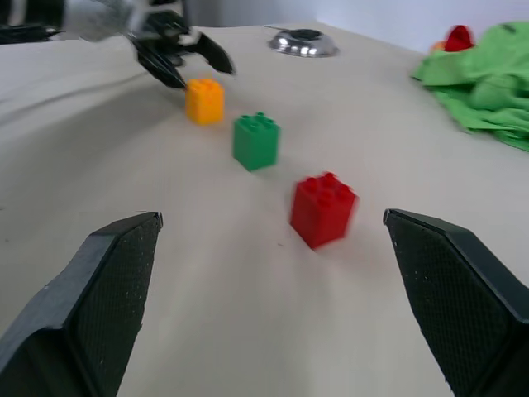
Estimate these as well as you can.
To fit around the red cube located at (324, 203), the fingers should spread 4.1 cm.
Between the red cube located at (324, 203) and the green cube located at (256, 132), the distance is 10.2 cm.
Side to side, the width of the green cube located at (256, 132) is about 4.3 cm.
